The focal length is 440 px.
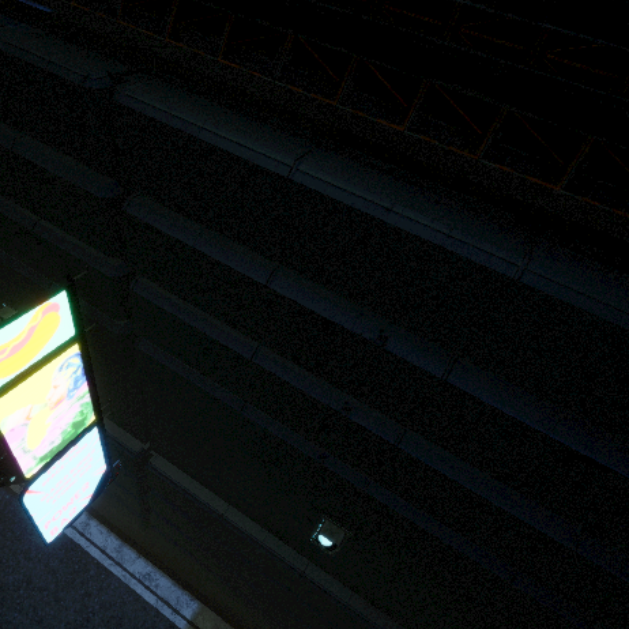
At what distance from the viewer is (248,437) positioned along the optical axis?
16.3 feet

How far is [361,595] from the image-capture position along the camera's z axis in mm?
6403

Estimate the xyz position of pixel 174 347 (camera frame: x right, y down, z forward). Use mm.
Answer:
(-1539, 366, 4654)

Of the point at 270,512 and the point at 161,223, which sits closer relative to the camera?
the point at 161,223

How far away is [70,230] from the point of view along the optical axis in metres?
4.35

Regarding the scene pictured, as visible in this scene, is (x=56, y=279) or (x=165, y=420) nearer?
(x=56, y=279)

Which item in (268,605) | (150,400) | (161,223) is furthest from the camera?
(268,605)

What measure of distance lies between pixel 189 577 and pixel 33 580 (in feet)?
12.8

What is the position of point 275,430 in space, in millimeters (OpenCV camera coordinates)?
(-432, 1258, 4675)

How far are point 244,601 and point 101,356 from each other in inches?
239

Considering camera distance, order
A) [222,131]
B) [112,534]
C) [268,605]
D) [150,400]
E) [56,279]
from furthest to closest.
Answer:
[112,534] → [268,605] → [150,400] → [56,279] → [222,131]

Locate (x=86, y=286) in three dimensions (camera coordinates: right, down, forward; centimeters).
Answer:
(-264, -32, 482)

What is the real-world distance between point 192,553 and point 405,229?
858 cm

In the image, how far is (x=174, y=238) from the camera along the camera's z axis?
368 centimetres

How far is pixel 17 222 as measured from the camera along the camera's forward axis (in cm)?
476

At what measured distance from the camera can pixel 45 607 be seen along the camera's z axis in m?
9.95

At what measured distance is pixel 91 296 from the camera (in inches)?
192

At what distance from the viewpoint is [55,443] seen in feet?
18.2

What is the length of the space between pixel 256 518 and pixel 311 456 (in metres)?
2.80

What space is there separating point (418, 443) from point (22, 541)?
39.5 ft

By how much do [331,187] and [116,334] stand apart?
357 centimetres

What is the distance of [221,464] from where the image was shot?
6225 millimetres
